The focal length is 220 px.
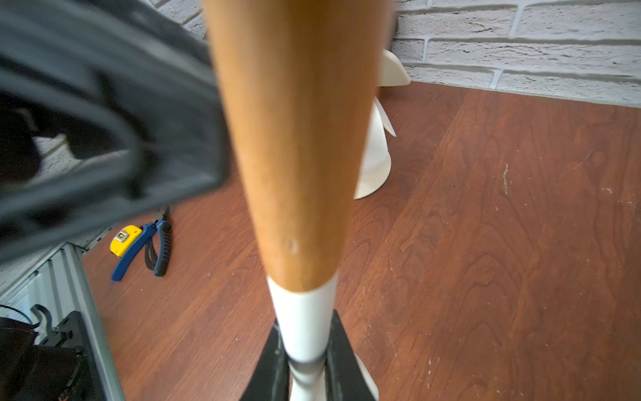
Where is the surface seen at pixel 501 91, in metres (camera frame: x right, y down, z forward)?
(0.350, -0.178, 0.407)

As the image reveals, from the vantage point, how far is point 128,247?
42.4 cm

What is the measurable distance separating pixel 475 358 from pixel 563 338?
0.081m

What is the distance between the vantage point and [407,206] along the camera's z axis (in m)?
0.327

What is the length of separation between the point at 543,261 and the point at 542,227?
1.64 inches

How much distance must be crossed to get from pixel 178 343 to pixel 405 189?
386mm

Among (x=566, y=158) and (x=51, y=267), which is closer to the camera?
(x=566, y=158)

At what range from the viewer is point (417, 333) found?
24.3cm

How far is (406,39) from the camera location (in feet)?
1.460

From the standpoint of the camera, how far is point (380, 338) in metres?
0.250

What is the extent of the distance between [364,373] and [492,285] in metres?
0.167

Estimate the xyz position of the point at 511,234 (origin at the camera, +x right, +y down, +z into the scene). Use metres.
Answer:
(0.246, 0.043, 0.271)

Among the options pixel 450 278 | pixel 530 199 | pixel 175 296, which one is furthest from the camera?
pixel 175 296

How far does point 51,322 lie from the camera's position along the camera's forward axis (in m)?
0.389

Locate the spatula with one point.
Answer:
(291, 139)

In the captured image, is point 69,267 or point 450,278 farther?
point 69,267

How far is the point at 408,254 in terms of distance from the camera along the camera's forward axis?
29.1 centimetres

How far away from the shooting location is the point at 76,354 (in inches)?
12.82
